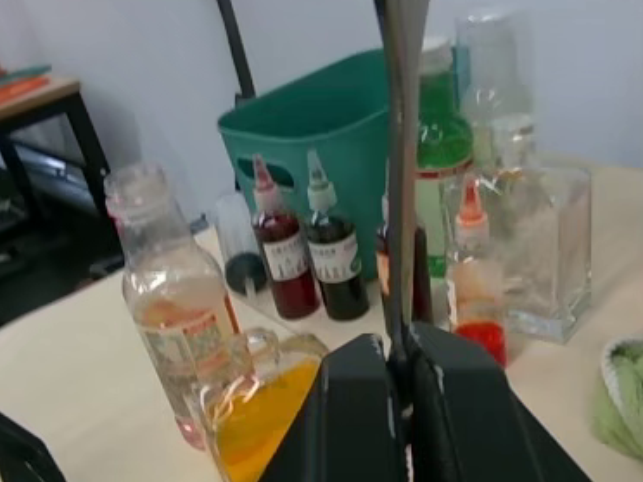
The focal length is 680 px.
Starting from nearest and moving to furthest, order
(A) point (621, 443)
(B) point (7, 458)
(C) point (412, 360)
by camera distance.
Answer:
(C) point (412, 360)
(B) point (7, 458)
(A) point (621, 443)

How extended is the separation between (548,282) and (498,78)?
0.184m

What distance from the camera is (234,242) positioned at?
0.707 m

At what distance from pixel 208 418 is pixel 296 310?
8.73 inches

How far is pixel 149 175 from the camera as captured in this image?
1.362 ft

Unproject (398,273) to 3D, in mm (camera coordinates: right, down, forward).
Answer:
(10, 5, 92)

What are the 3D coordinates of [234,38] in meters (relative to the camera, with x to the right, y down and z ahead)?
(-0.166, -0.383, 1.329)

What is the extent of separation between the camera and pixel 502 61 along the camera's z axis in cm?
57.0

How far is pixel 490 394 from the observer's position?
7.3 cm

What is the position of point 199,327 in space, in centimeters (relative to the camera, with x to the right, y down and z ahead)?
(-7.8, 5.5, 43.1)

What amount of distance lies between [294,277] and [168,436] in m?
0.170

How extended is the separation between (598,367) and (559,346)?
46mm

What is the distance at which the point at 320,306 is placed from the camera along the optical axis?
60.7 cm

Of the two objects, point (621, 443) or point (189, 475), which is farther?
point (189, 475)

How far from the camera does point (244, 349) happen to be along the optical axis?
38.8cm

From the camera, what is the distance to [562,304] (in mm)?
493

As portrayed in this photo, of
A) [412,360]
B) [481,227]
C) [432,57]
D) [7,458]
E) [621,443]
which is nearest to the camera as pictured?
[412,360]

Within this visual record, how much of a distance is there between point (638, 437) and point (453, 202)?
0.591ft

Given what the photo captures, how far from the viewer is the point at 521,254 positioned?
0.472 metres

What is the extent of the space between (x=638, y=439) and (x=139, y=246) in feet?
1.013

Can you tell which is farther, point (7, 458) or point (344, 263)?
point (344, 263)

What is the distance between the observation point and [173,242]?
1.372 feet

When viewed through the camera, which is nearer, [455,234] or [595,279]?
[455,234]
